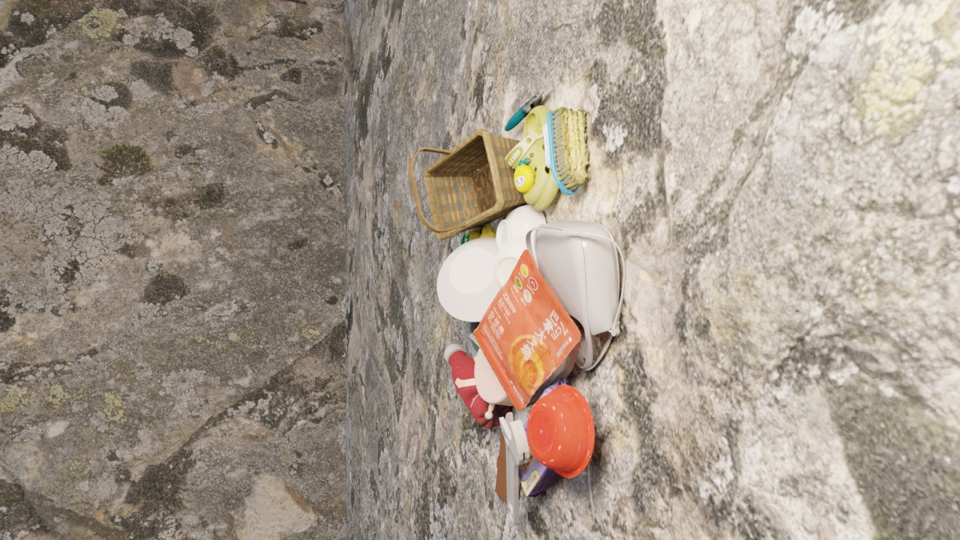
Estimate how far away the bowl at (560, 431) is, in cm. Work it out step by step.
Opposite edges: (563, 384), (563, 477)
Real size across the line of sight: about 13.2 cm
Apparent size = 477 - 384 = 93 px
Focal length: about 690 px
Depth = focal length * real size / apparent size = 690 * 13.2 / 93 = 97.9 cm
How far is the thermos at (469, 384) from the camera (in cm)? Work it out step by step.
Opposite edges: (444, 351), (498, 424)
Real size across the line of sight: about 18.3 cm
Apparent size = sqrt((498 - 444)^2 + (424 - 351)^2) = 91 px
Depth = focal length * real size / apparent size = 690 * 18.3 / 91 = 138.8 cm
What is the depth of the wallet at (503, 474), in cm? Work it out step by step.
Opposite edges: (504, 438), (500, 498)
Real size across the line of sight: about 11.2 cm
Apparent size = sqrt((504 - 500)^2 + (498 - 438)^2) = 60 px
Depth = focal length * real size / apparent size = 690 * 11.2 / 60 = 128.8 cm
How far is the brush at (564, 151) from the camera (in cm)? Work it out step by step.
Opposite edges: (563, 107), (570, 195)
Real size across the line of sight: about 13.7 cm
Apparent size = sqrt((570 - 563)^2 + (195 - 107)^2) = 88 px
Depth = focal length * real size / apparent size = 690 * 13.7 / 88 = 107.4 cm
